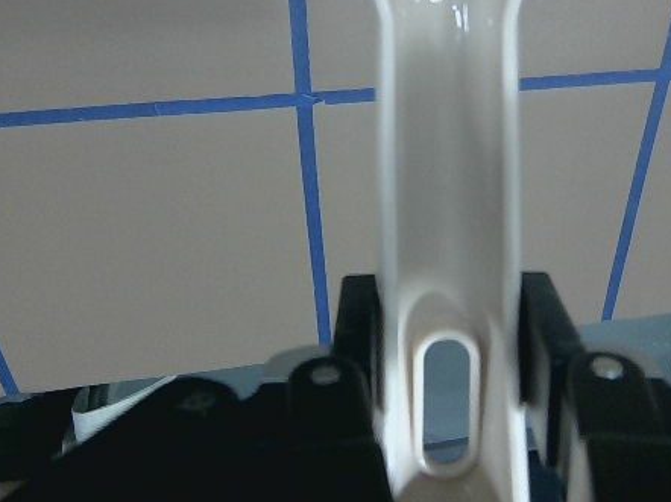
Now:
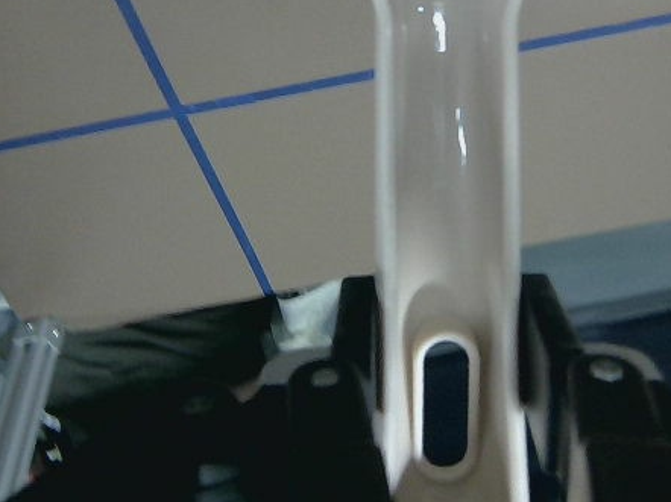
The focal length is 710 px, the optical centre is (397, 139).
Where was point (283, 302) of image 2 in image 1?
[77, 411]
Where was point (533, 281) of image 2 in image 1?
on the gripper
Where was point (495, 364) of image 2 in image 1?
moved
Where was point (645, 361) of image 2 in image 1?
on the gripper
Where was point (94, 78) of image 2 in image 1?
out of view
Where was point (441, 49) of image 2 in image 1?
moved
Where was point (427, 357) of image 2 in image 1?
moved
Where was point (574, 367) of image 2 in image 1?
on the gripper
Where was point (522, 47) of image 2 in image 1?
[353, 95]
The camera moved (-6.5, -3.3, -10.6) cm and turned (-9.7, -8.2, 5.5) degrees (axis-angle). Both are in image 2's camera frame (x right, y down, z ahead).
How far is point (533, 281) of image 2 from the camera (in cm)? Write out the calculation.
Match in image 1: it moves with the camera, so can't triangulate
Depth by eye ≈ 15.0 cm
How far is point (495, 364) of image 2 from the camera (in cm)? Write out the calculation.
Match in image 1: it moved, so can't triangulate
Depth by eye ≈ 14.7 cm
